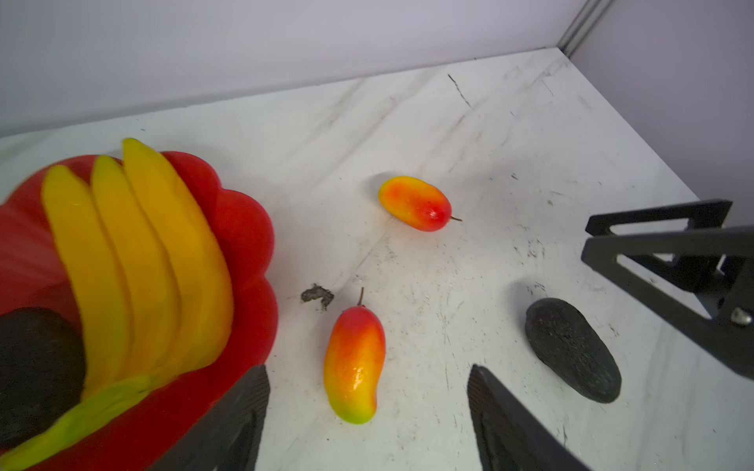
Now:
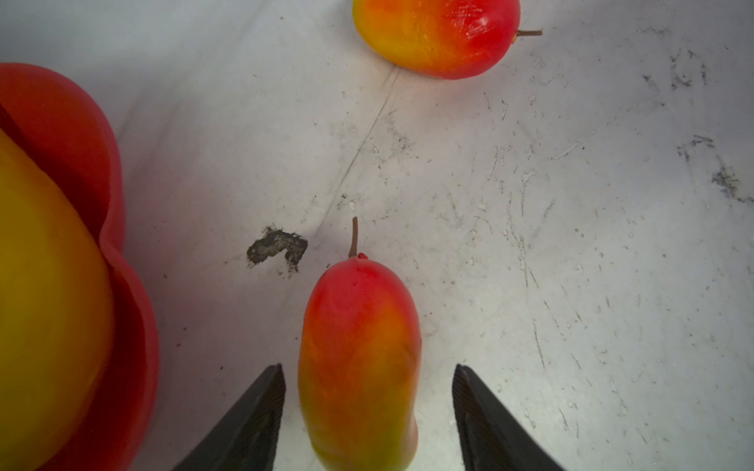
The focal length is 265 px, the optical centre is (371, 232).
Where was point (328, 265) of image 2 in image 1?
[346, 307]
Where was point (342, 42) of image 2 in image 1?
[369, 197]
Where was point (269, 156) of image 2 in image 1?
[321, 246]
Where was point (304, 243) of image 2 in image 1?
[332, 296]
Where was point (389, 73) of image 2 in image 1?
[390, 218]
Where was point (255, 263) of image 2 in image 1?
[304, 301]
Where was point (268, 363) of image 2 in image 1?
[301, 358]
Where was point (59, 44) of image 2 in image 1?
[223, 164]
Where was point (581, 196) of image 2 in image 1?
[477, 301]
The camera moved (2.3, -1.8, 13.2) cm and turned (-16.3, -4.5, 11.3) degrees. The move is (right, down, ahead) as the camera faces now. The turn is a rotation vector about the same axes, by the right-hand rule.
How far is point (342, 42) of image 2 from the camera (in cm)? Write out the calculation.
In image 1: (369, 197)
Lens distortion: small, but non-square pixels can throw off triangulation
Depth by eye ≈ 16.4 cm
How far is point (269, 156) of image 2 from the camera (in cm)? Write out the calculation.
In image 1: (321, 246)
Lens distortion: small
With the camera's turn undone = (321, 246) rotated by (16.3, 4.5, -11.3) degrees = (338, 178)
Parallax in x = 338 - 269 = 69 px
Pixels from centre = 338 - 371 = -33 px
Depth = (focal length * move right - pixels from centre * move ahead) / parallax = (265 * 2.3 - (-33) * 13.2) / 69 = (609.5 - (-435.6)) / 69 = 1045.1 / 69 = 15.1 cm
